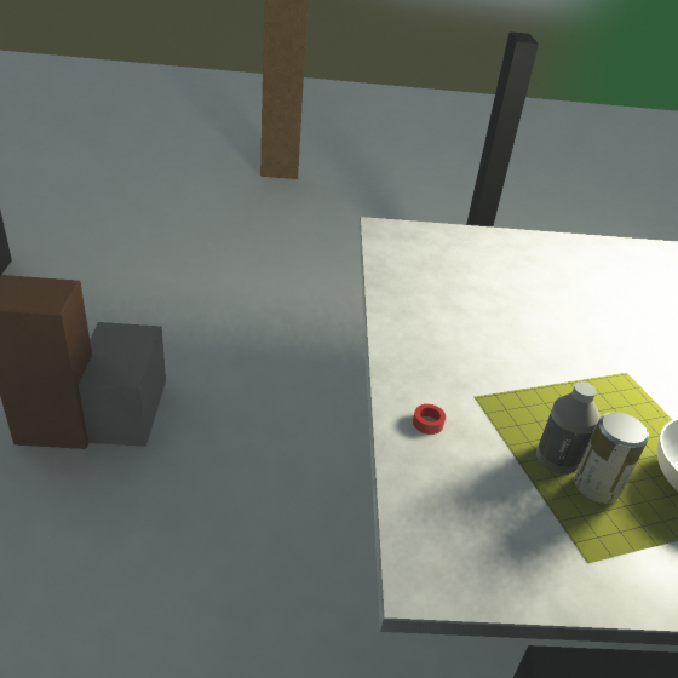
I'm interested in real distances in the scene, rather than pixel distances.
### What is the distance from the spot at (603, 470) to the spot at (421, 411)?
28 centimetres

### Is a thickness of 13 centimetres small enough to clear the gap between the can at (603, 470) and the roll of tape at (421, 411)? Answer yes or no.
yes

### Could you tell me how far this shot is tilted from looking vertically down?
53°

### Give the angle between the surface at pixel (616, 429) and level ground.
1°

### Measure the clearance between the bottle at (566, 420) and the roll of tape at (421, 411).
14 centimetres

